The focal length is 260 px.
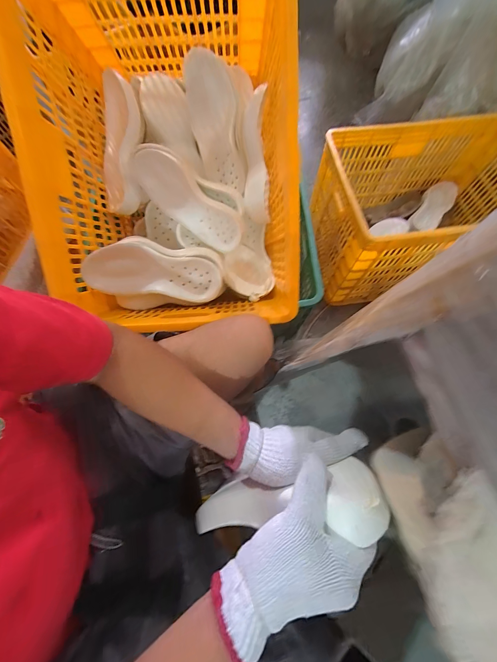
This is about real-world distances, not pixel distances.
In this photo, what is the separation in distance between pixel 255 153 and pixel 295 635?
913 millimetres

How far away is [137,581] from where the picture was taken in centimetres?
32.4

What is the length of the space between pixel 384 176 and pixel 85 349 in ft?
4.259

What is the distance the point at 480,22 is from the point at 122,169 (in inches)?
59.83

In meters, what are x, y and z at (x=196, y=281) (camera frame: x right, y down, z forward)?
(-0.125, -0.121, 0.622)

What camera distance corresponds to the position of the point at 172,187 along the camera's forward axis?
621mm

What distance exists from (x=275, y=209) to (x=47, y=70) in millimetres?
506

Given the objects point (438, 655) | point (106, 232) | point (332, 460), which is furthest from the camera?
point (106, 232)

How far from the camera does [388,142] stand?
0.950m

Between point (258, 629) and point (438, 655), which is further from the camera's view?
point (438, 655)

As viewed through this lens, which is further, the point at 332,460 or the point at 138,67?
the point at 138,67

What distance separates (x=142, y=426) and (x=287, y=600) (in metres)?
0.256

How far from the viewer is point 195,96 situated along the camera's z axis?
0.638 meters

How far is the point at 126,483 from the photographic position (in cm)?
34.8

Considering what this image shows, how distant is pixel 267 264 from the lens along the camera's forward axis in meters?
0.716

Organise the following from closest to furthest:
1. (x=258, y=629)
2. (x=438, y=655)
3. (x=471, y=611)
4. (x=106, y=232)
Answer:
(x=471, y=611) → (x=258, y=629) → (x=438, y=655) → (x=106, y=232)

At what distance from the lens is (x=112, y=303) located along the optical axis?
2.007 feet

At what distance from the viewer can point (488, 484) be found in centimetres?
12.6

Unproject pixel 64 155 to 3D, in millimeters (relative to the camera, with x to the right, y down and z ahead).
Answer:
(-375, -361, 518)

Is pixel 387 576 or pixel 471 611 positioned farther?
pixel 387 576

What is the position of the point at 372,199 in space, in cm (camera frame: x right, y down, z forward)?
(57.5, -61.8, 119.2)

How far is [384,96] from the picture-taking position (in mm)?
1272

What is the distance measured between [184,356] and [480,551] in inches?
13.04
